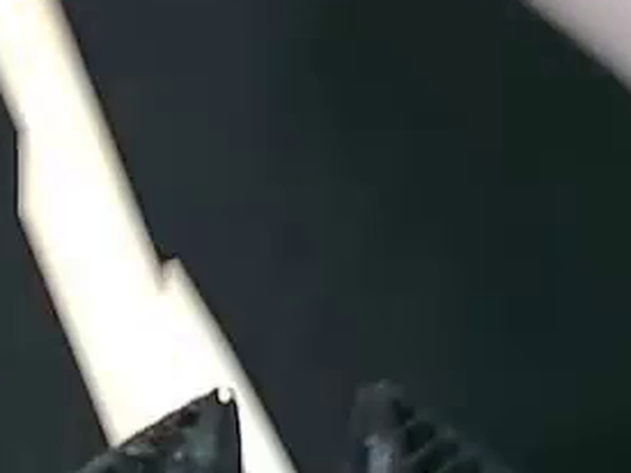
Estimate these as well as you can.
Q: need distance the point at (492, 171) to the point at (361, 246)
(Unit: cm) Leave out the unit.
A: 3.1
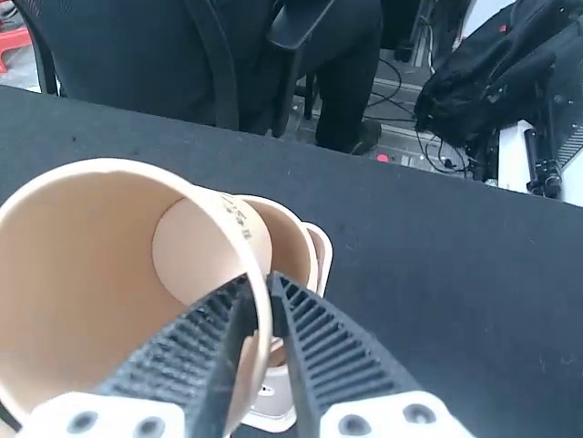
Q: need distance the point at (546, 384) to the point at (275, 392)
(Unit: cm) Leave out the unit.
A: 20.0
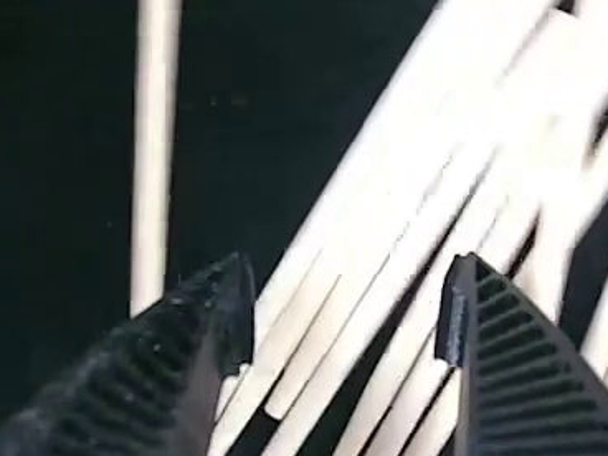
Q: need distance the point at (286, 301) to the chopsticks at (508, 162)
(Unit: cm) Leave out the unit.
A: 5.1
